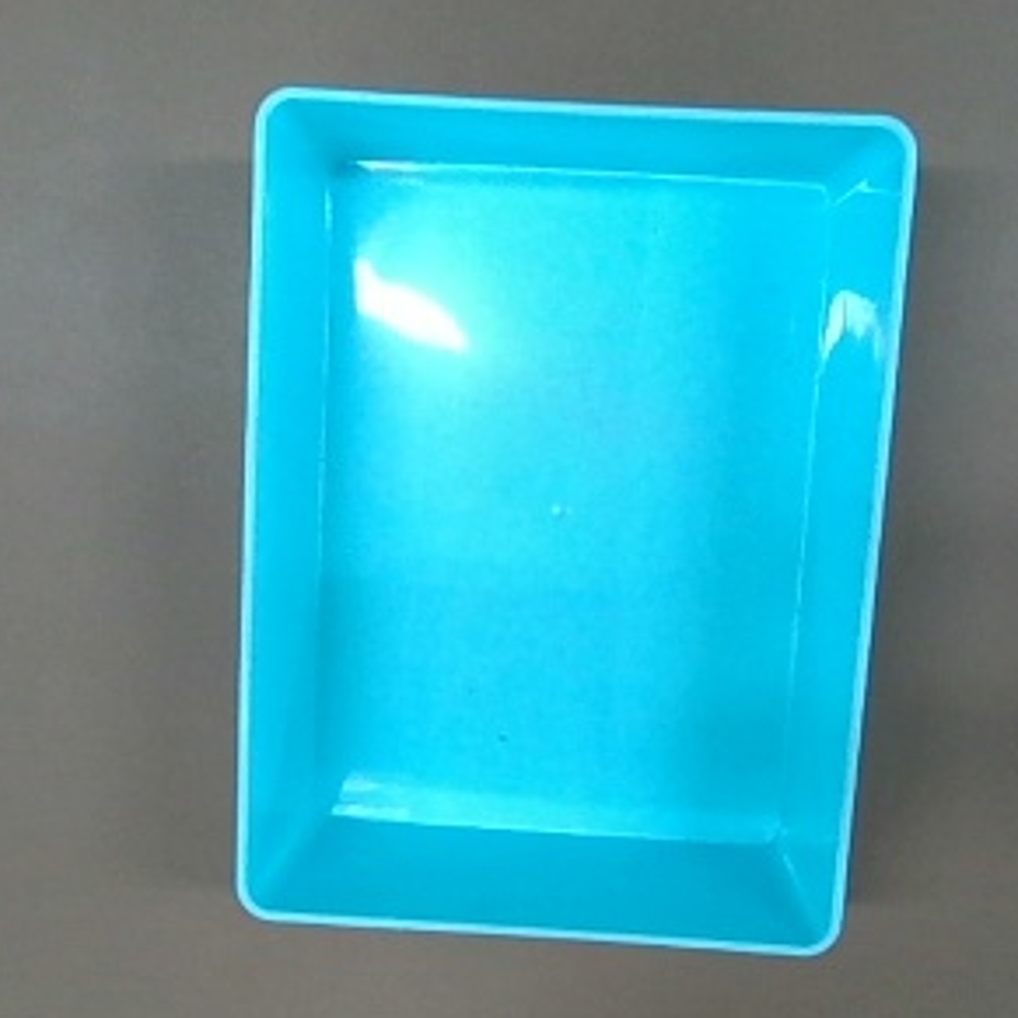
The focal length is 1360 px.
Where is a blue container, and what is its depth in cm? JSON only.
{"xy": [564, 515], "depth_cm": 61.2}
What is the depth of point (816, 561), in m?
0.591
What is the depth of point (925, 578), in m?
0.612
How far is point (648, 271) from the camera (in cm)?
59.4
